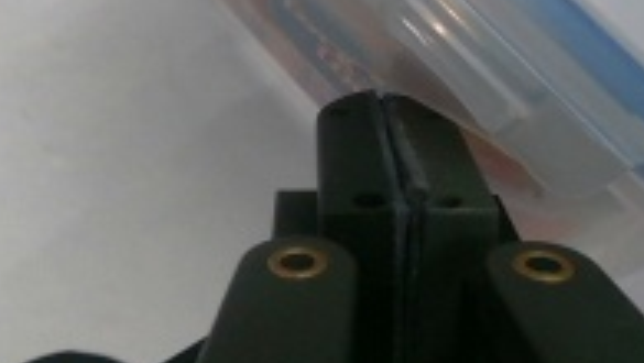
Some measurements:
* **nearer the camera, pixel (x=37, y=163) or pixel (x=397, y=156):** pixel (x=397, y=156)
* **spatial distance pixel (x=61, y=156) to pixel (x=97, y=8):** 3.2 centimetres
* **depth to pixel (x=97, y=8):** 14.0 centimetres
